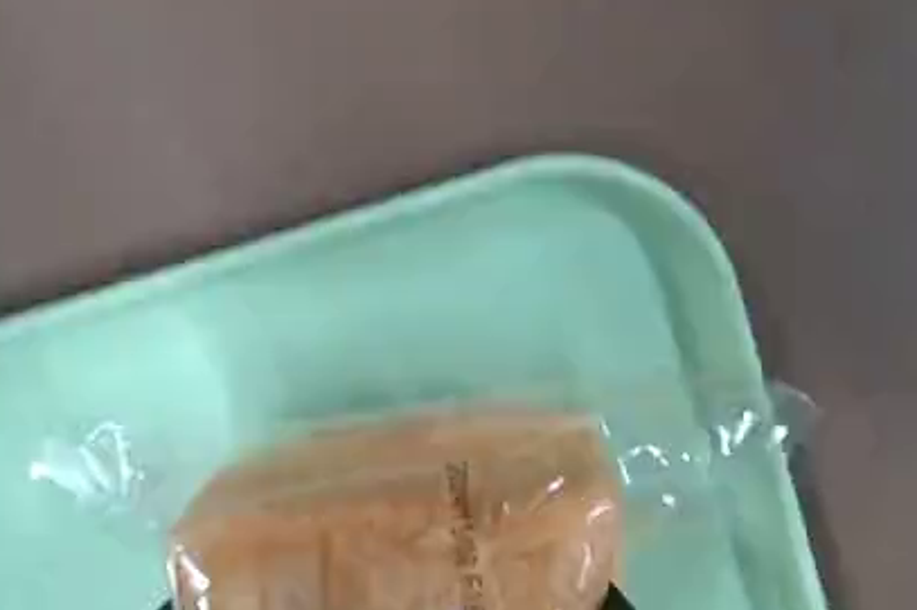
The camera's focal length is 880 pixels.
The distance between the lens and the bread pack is 13.5 cm.
